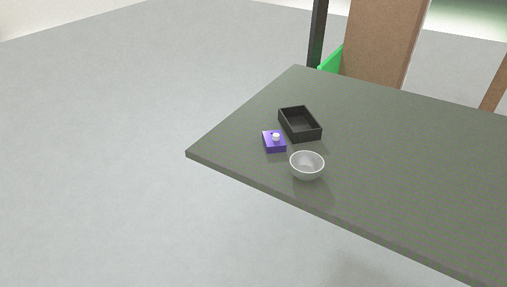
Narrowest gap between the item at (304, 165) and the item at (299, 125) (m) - 0.092 m
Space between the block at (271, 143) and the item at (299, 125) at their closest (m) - 0.024 m
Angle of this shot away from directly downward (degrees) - 52°
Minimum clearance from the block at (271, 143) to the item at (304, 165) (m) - 0.063 m
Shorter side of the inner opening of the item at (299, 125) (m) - 0.089 m
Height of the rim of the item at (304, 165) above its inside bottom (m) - 0.042 m
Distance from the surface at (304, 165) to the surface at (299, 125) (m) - 0.210 m
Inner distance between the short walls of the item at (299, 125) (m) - 0.142 m
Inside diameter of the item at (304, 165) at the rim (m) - 0.089 m
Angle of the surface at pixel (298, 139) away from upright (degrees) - 0°
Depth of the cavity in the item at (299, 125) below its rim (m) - 0.041 m
